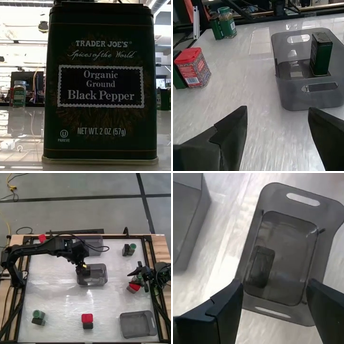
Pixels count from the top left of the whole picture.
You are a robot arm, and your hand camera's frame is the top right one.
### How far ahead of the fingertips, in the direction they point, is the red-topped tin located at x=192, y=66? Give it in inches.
9.5 in

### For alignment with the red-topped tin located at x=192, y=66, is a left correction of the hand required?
yes

